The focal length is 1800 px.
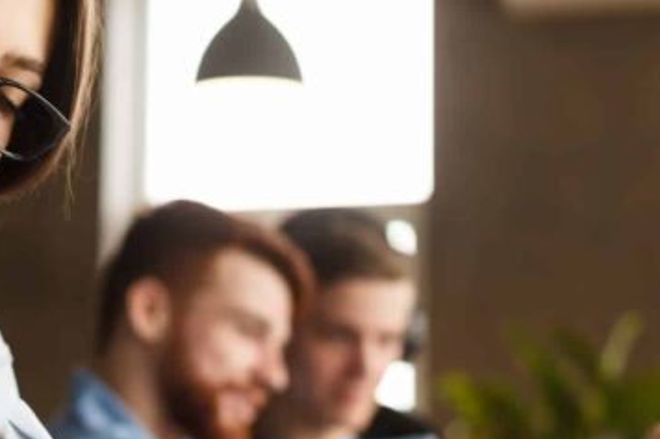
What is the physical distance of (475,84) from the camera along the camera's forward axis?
6.50 m

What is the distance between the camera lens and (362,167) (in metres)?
6.69

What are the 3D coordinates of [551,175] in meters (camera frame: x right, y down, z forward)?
(0.78, -0.16, 6.42)

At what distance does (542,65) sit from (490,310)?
2.93ft

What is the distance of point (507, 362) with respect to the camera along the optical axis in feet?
20.9

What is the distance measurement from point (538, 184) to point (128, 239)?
116 inches

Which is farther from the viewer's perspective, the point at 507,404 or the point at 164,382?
the point at 507,404

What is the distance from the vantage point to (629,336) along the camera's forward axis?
6.19 meters

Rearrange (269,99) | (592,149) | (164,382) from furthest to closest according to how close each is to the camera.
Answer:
1. (592,149)
2. (269,99)
3. (164,382)

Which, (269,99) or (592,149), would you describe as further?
(592,149)

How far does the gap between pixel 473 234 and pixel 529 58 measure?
26.0 inches

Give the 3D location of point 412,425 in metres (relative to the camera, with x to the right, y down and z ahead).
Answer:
(0.22, 0.54, 4.74)

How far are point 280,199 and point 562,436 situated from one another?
1.49 meters

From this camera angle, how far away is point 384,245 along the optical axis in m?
4.83

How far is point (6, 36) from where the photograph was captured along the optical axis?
1.48 metres

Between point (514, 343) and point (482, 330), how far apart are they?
0.23 meters

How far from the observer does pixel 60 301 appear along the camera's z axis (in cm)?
665

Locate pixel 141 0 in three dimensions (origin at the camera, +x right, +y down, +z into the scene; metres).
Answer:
(-0.74, -0.86, 7.00)

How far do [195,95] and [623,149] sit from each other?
2030 mm

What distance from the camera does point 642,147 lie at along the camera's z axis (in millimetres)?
6367

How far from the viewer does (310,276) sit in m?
4.32

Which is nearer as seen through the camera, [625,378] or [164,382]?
[164,382]

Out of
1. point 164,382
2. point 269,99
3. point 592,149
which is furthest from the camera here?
point 592,149
